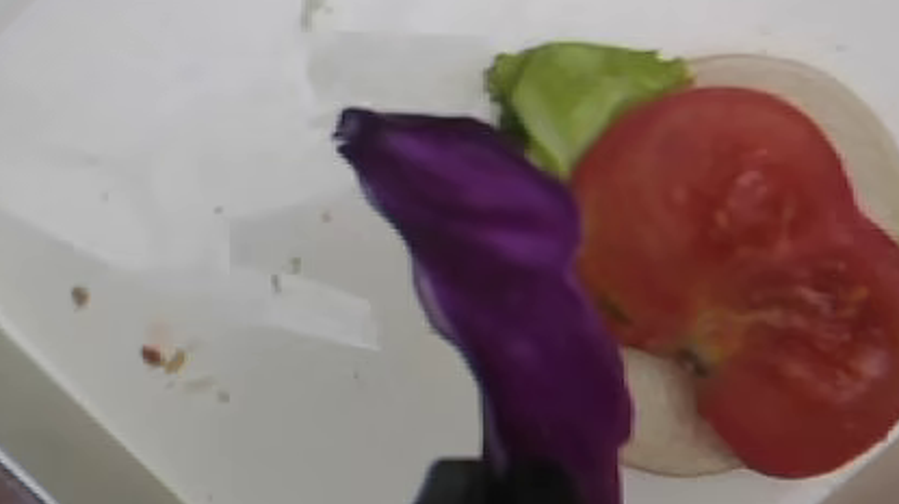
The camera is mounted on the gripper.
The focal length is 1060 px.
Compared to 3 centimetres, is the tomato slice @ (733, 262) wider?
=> yes
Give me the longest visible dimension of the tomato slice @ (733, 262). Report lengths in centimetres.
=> 8.9 centimetres
